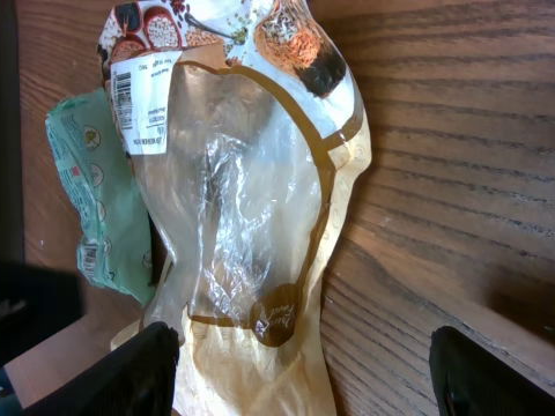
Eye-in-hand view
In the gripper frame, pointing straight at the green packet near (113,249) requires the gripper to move down.
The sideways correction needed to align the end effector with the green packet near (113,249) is 108 millimetres to the left.
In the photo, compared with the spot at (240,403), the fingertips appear higher.
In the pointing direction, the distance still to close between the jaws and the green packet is 102 millimetres.
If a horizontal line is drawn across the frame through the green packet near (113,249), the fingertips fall below it.
